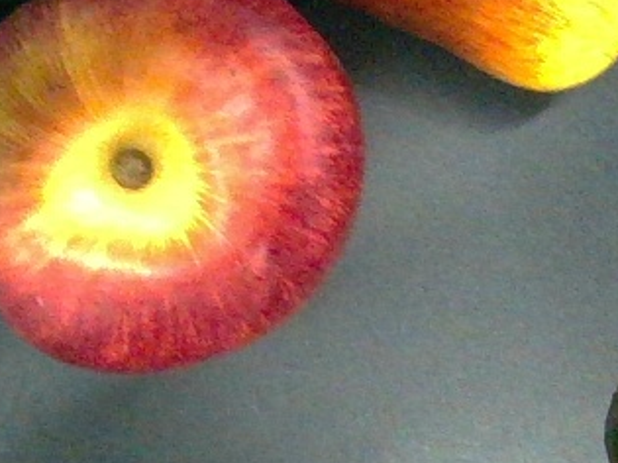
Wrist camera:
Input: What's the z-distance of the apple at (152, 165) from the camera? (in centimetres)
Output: 13 centimetres
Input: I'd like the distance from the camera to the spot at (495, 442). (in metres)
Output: 0.21 metres
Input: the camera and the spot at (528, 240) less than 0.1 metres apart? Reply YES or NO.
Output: NO
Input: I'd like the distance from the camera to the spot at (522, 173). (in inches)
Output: 8 inches
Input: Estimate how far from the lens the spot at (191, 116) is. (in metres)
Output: 0.13 metres
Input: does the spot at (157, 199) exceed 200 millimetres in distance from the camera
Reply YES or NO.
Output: NO
